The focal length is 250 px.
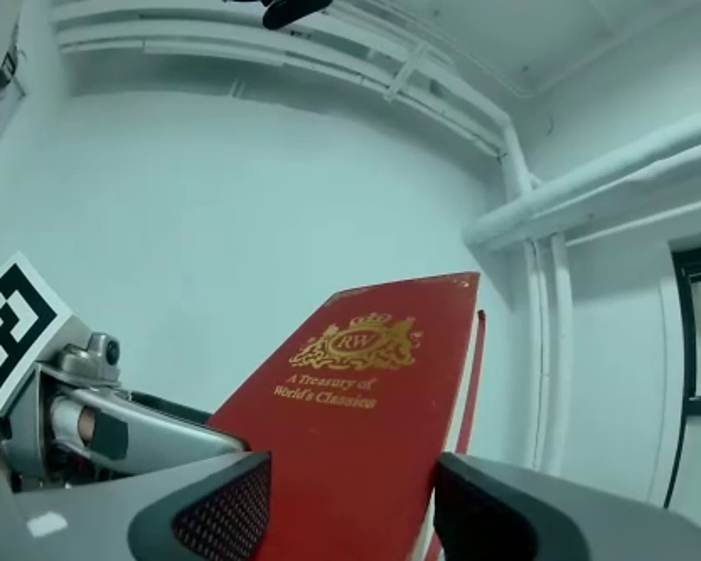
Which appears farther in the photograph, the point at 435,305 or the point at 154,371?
the point at 154,371

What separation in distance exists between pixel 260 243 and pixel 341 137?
37.09 inches

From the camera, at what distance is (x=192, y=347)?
3.345 feet

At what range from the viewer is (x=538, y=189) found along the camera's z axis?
1314mm

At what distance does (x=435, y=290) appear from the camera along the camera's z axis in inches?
6.24

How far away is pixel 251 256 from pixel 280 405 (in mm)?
1221

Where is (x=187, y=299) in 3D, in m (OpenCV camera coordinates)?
(-0.752, 0.061, 1.068)

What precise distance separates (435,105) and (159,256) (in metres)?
1.895

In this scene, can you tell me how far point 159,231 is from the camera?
1087mm

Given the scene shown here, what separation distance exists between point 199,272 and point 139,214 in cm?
44.7

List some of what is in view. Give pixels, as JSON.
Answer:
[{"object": "book", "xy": [349, 467]}]

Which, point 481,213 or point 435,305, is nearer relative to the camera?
point 435,305

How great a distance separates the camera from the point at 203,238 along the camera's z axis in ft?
3.824

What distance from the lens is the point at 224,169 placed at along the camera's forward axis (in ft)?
4.246

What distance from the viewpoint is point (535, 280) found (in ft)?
5.271

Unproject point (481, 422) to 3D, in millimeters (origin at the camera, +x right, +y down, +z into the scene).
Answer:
(983, 1015, 1557)

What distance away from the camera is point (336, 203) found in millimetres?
1506
